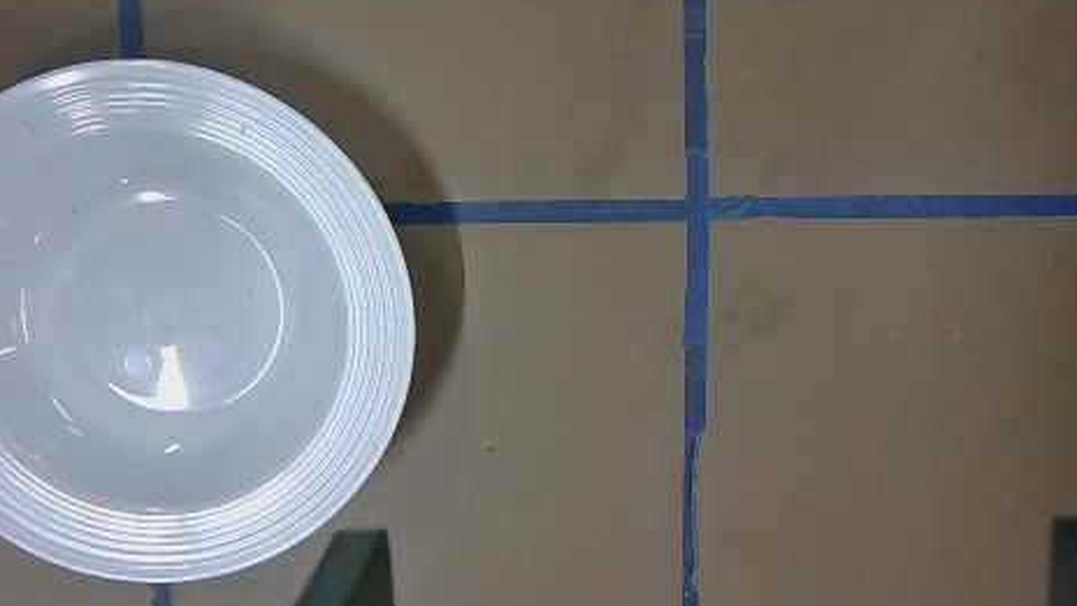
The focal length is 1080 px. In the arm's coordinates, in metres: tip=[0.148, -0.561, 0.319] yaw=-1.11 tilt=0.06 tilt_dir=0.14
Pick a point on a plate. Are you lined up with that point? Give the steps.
Plate: at (152, 298)
Spot straight below the gripper: (649, 251)
Error right in the image ~ -0.218 m
Error up in the image ~ -0.014 m
Image right, in the arm's axes = (cos(yaw), sin(yaw)) = (cos(-1.11), sin(-1.11)) = (0.445, -0.896)
Image up, in the arm's axes = (-sin(yaw), cos(yaw)) = (0.896, 0.445)
Move = error right * image right + error up * image up = -0.218 * (0.445, -0.896) + (-0.014) * (0.896, 0.445) = (-0.110, 0.189) m
Goal = tip + move = (0.148, -0.561) + (-0.110, 0.189) = (0.038, -0.372) m
Length of the move = sqrt((-0.110)**2 + 0.189**2) = 0.219 m
Lined up (within 0.02 m)? 0.219 >= 0.02, so no
